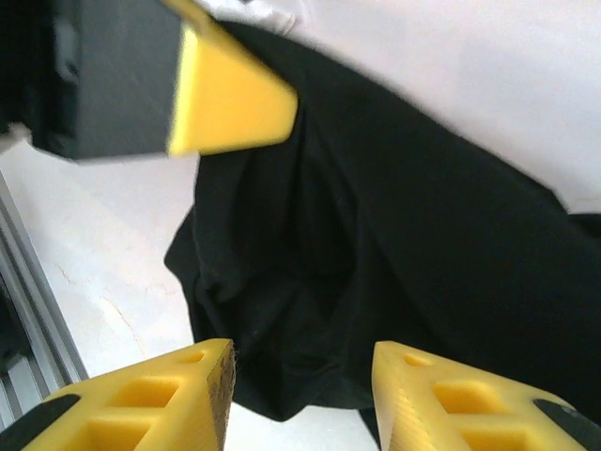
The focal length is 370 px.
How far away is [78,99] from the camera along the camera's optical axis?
110 mm

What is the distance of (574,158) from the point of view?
0.341 metres

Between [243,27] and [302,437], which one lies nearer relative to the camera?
[243,27]

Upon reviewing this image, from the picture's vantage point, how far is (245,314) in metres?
0.216

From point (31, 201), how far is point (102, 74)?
491mm

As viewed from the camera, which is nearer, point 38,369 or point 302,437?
point 302,437

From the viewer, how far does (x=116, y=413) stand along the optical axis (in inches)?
2.34

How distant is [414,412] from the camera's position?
6.2 cm

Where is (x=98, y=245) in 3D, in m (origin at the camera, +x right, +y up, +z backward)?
(-0.232, -0.023, -0.424)

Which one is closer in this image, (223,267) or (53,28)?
(53,28)

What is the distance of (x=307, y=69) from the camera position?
11.8 cm

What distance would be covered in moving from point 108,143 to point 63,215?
1.394ft

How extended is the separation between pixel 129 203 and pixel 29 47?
35.9 cm

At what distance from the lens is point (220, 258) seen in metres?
0.149

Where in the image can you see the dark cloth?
(404,235)

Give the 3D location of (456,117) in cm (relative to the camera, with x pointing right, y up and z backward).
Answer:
(17.0, 11.5, -39.4)

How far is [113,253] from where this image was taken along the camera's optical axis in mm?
413

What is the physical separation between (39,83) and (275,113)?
0.074 meters
